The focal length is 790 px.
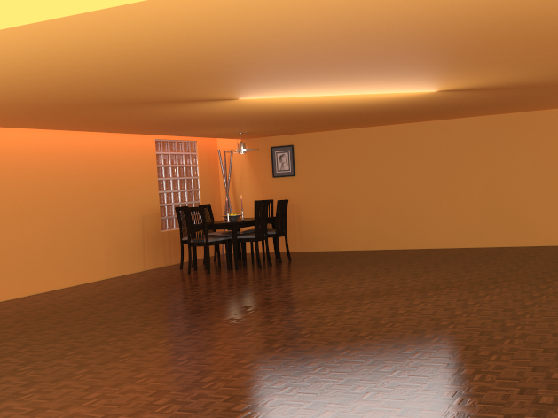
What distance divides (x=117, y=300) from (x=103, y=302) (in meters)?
0.14

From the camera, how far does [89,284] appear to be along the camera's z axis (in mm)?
8911

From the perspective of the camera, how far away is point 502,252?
31.3 ft

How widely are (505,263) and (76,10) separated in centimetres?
638

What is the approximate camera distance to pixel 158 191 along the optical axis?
1050 cm

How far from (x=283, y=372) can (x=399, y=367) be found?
61 cm

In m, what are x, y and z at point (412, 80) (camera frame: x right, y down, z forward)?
(1.01, -0.97, 5.96)

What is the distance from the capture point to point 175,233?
10.8 m

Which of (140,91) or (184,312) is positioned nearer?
(140,91)

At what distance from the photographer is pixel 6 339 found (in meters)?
5.65

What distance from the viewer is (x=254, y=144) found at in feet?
38.5

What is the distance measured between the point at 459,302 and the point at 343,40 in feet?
9.04

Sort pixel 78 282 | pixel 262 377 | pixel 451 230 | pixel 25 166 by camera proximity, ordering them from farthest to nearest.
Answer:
pixel 451 230
pixel 78 282
pixel 25 166
pixel 262 377

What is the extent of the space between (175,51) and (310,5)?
1.06 m

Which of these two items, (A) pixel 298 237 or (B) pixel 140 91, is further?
(A) pixel 298 237

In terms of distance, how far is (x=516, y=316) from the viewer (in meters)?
5.33

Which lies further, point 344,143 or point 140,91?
point 344,143

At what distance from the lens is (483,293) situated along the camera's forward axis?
6.44 meters

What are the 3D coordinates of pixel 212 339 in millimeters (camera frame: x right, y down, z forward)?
(-440, 865, 5180)

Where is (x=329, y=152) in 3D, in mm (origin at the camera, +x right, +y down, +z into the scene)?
(717, -800, 11222)

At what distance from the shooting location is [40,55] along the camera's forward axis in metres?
3.90

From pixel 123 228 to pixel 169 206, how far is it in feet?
3.65

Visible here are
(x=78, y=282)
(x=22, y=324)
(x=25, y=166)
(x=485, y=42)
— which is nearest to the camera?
(x=485, y=42)
